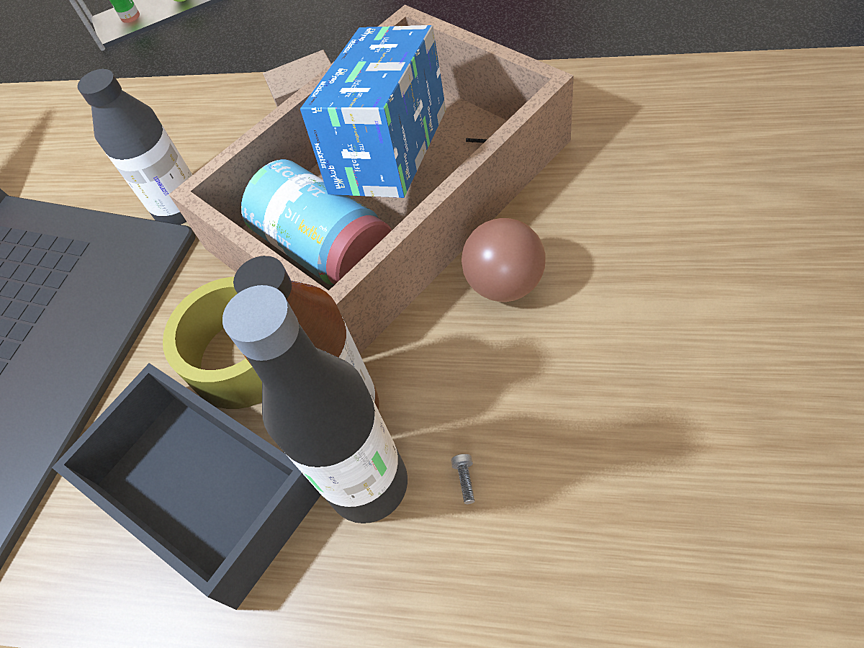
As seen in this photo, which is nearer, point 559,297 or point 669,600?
point 669,600

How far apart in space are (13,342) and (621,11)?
1.955 m

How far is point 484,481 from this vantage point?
0.488 m

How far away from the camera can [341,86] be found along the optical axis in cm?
51.4

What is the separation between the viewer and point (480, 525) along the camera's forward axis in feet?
1.547

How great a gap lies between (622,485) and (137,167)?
47.8cm

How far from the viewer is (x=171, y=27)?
2.317 meters

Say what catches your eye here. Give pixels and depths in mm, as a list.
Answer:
- jar (309,220): 545 mm
- ball (503,260): 513 mm

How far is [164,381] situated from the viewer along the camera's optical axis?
513 millimetres

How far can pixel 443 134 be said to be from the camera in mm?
674

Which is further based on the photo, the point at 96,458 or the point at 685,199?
the point at 685,199

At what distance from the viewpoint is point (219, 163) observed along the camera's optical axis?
23.24 inches

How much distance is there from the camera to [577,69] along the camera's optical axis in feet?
2.301

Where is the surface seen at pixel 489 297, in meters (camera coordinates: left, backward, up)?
(-0.046, -0.539, 0.021)

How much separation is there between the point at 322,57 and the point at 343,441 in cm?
45.7

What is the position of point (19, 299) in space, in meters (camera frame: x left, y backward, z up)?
(0.378, -0.624, 0.022)

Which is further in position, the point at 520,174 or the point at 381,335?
the point at 520,174

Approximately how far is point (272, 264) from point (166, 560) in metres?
0.209
